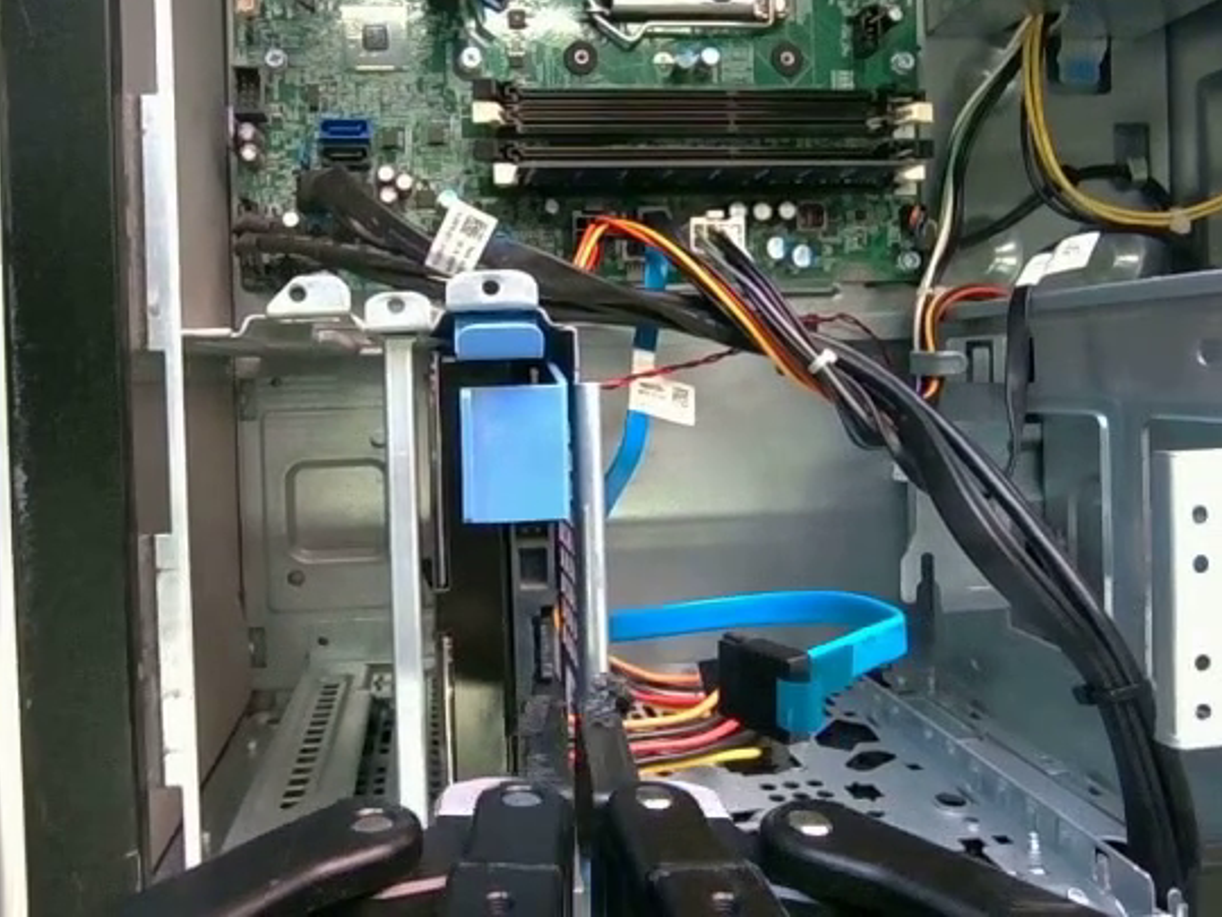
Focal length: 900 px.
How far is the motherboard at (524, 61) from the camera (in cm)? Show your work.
True size: about 24.1 cm
Endpoints: (234, 61), (917, 61)
Size in pixels = 917 - 234 = 683 px
Distance from the camera = focal length * true size / size in pixels = 900 * 24.1 / 683 = 31.8 cm
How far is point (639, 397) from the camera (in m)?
0.272
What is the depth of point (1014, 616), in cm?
28.7
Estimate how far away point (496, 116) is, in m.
0.291
